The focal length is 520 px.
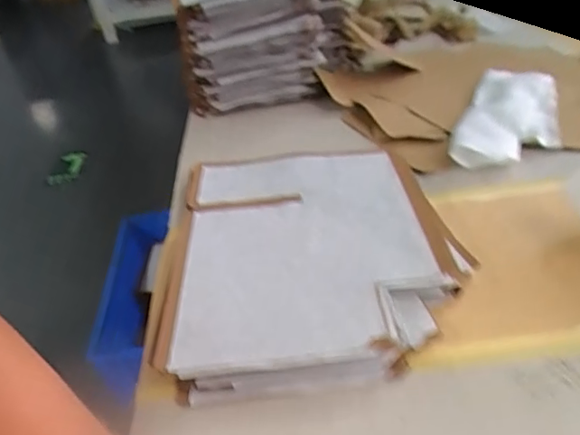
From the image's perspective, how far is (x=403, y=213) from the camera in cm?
39.5

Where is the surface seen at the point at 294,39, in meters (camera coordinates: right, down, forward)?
(0.006, -0.202, 0.585)

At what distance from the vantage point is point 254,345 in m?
0.318

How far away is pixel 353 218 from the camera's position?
40.4 cm

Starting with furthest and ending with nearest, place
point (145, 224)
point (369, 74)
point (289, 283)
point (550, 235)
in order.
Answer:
1. point (145, 224)
2. point (369, 74)
3. point (550, 235)
4. point (289, 283)

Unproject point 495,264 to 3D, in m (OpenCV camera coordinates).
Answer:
(0.151, 0.035, 0.379)

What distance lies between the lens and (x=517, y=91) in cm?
54.6

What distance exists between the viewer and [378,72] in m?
0.667

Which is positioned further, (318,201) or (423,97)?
(423,97)

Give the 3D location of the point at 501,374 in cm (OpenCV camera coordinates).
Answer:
(12.4, 9.2, 30.3)

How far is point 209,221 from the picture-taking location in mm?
440

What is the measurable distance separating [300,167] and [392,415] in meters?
0.247

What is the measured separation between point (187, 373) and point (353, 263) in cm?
13.9

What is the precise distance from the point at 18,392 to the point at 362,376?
7.21 inches

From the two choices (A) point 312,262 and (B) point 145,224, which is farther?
(B) point 145,224

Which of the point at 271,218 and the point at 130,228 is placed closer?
the point at 271,218

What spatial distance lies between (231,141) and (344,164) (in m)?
0.233

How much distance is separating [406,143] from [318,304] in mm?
249

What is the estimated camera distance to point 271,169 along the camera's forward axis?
1.581 feet

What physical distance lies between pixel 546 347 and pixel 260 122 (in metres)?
0.431

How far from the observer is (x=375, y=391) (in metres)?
0.305

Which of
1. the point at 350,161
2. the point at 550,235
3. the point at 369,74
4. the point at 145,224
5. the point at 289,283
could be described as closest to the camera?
the point at 289,283

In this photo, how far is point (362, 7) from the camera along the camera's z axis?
2.500ft
